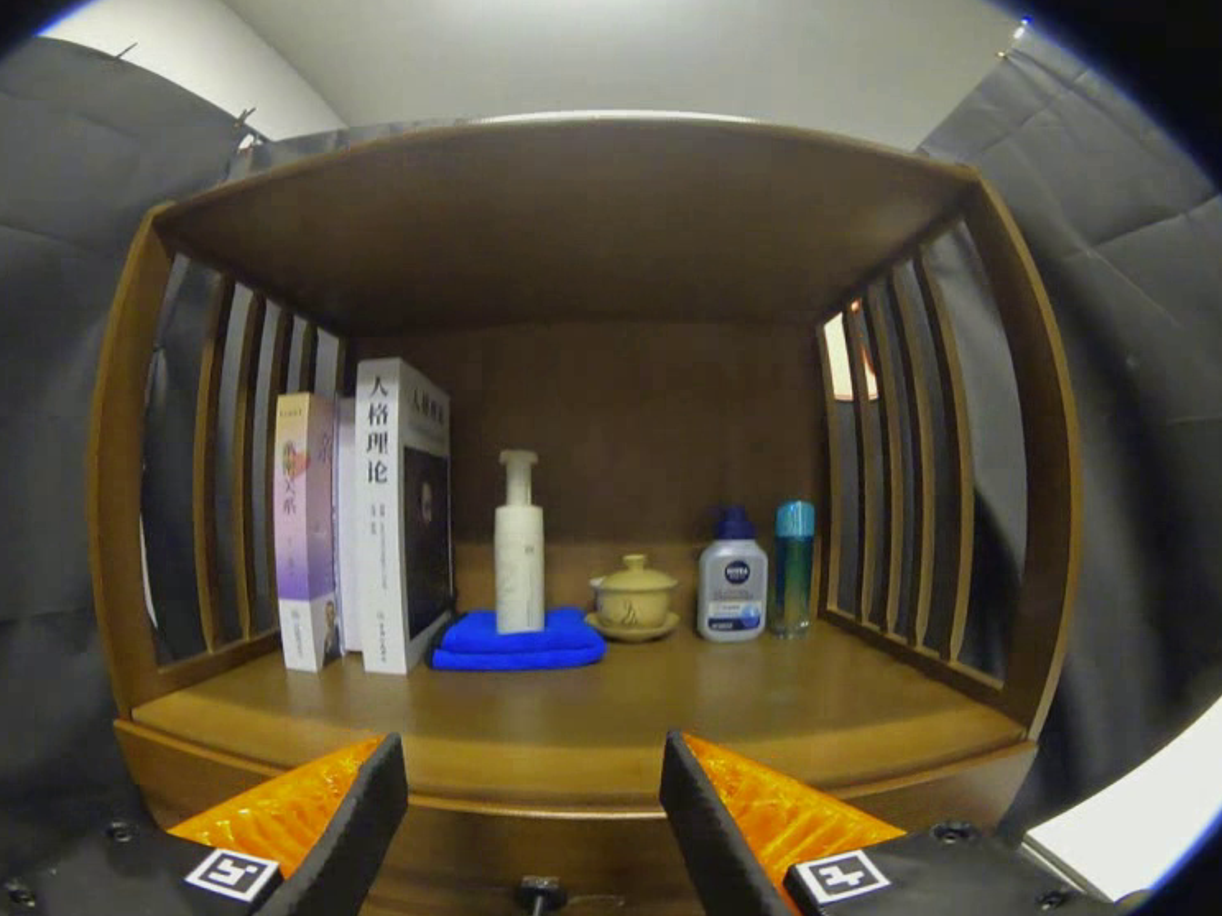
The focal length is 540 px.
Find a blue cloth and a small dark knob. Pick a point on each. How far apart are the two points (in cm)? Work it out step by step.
Blue cloth: pixel (568, 645), depth: about 40.0 cm
Small dark knob: pixel (538, 892), depth: about 19.4 cm
Difference across the image: about 9.3 cm
Depth difference = 40.0 - 19.4 = 20.6 cm
Distance = sqrt(difference across the image^2 + depth difference^2) = sqrt(9.3^2 + 20.6^2) = 22.6 cm
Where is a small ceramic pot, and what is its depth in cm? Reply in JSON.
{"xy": [634, 592], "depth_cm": 45.0}
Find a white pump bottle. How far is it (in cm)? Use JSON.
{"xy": [515, 535], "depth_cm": 45.1}
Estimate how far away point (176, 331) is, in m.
0.734
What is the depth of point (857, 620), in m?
0.442
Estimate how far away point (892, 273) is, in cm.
33.9
